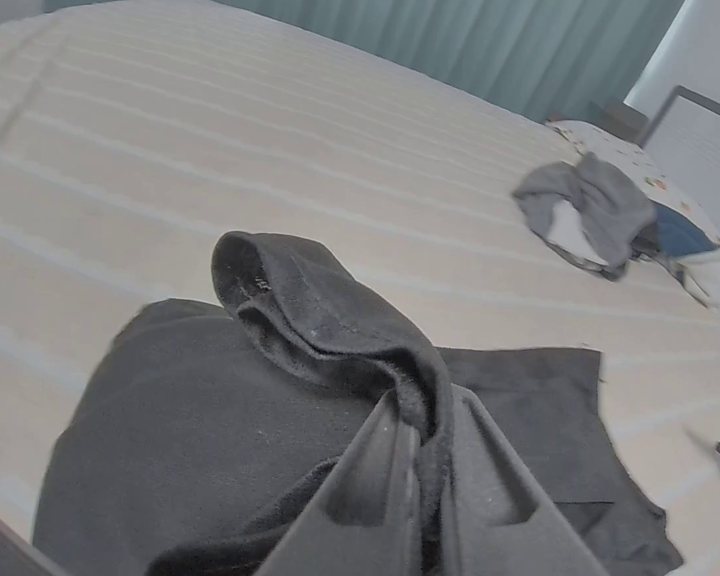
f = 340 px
the depth at the surface at (130, 346)? Depth: 7.4in.
The surface at (439, 207) further away than the surface at (171, 185)? Reply YES or NO. YES.
distance from camera to the surface at (592, 318)? Close to 14.2in.
Calculate the distance from the surface at (707, 22) to the surface at (534, 72). It comes to 34.4in.
